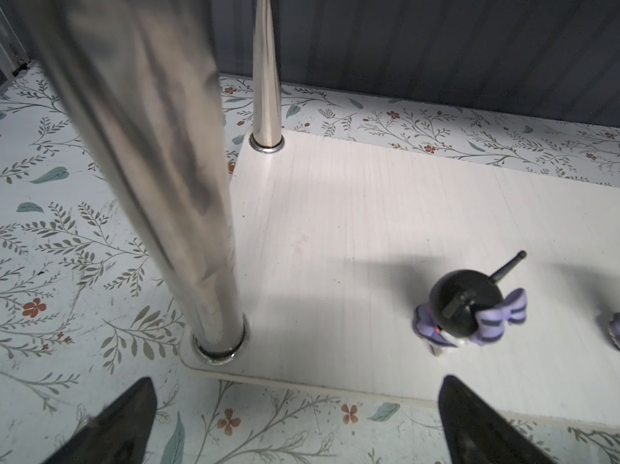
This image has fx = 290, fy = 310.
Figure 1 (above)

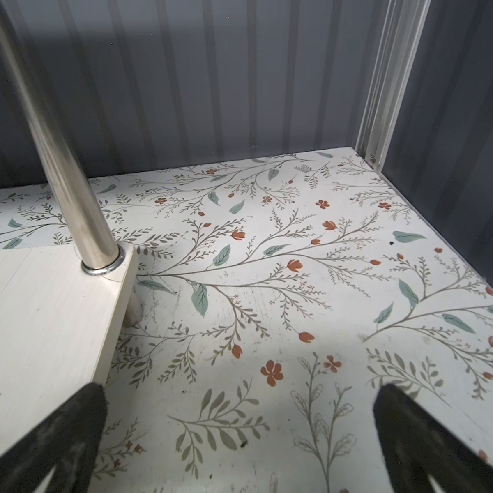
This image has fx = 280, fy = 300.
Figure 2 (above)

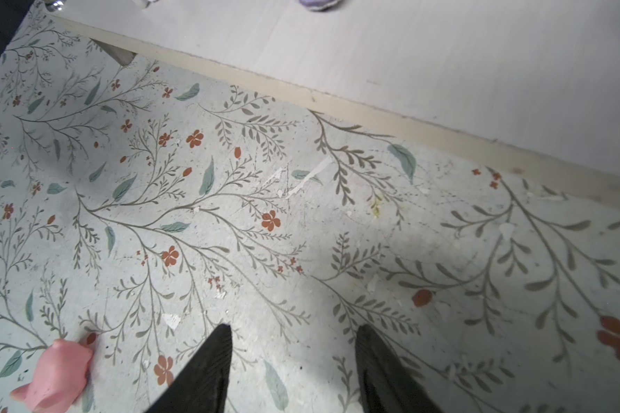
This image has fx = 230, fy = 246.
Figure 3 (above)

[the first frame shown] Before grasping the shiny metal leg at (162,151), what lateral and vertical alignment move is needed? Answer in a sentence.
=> You'd go 24 millimeters left and 76 millimeters up.
